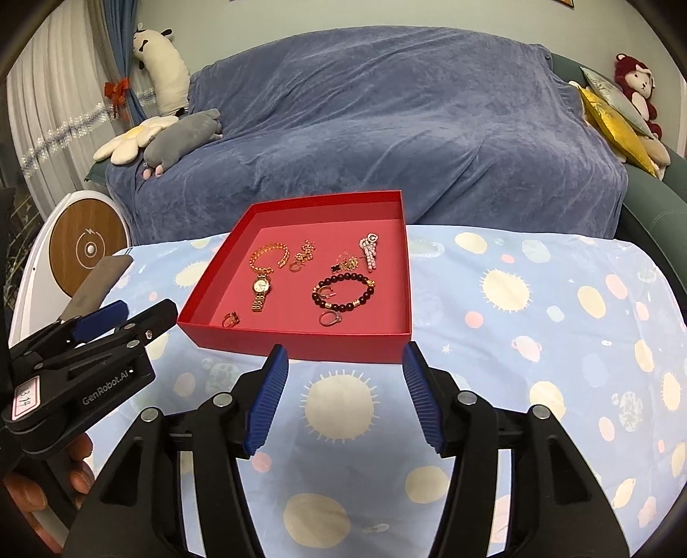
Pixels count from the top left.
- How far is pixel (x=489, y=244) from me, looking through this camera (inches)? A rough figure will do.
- 13 inches
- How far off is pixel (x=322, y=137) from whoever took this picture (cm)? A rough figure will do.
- 78 centimetres
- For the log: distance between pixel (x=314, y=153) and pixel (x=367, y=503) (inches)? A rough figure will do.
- 32 inches
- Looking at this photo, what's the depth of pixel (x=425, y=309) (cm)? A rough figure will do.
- 27 centimetres
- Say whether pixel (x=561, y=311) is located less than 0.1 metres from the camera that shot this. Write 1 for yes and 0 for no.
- 0
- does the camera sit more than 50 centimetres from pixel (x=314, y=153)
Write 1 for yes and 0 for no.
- 1
